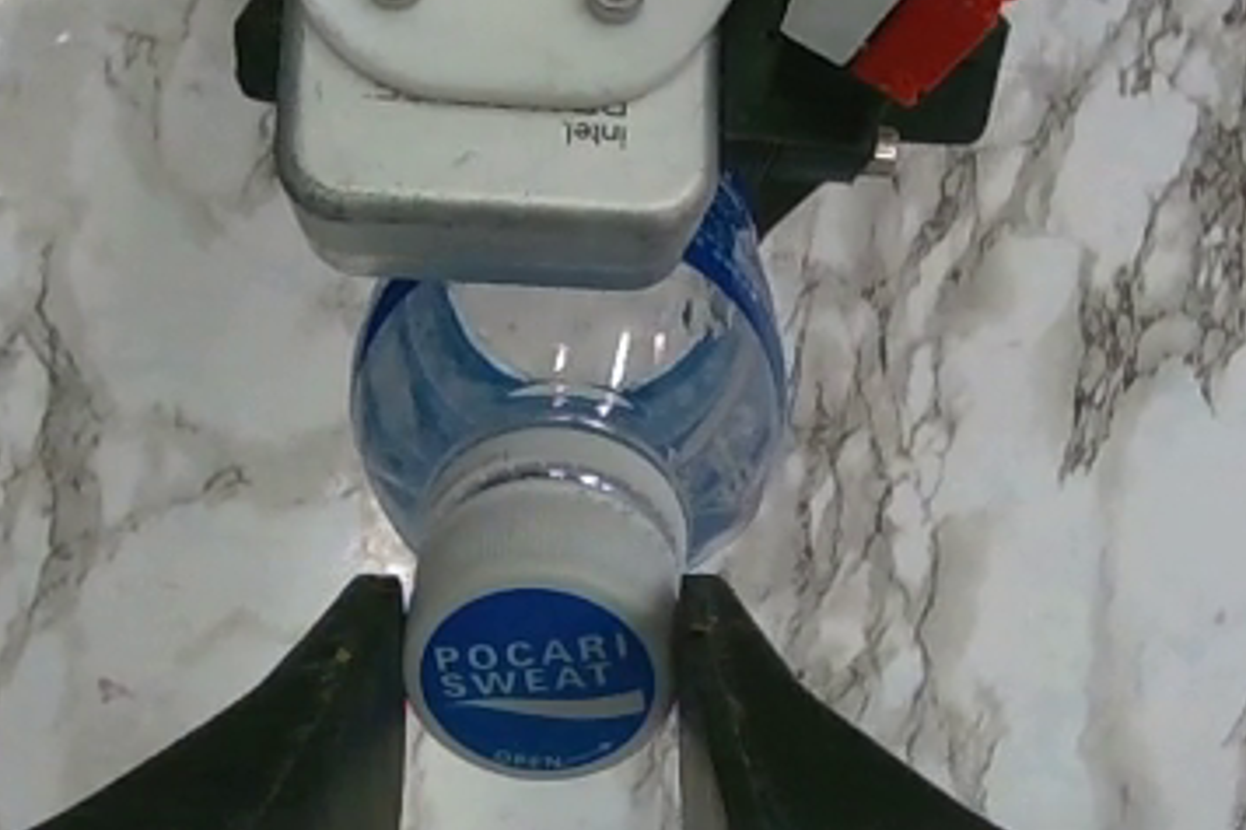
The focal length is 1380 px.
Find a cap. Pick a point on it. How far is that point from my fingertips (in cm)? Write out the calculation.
Where the fingertips would meet: at (544, 609), depth ≈ 14.9 cm
Cap: at (540, 614), depth ≈ 13.7 cm
Ahead = object depth - fingertip depth = 13.7 - 14.9 = -1.2 cm
Right of the fingertips ≈ 0.0 cm
Down from the fingertips ≈ -0.1 cm
Total distance = sqrt(ahead^2 + right^2 + down^2) = sqrt((-1.2)^2 + 0.0^2 + (-0.1)^2) = 1.2 cm
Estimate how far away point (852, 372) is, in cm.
42.5
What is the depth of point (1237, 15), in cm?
43.1
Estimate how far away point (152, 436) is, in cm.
38.5
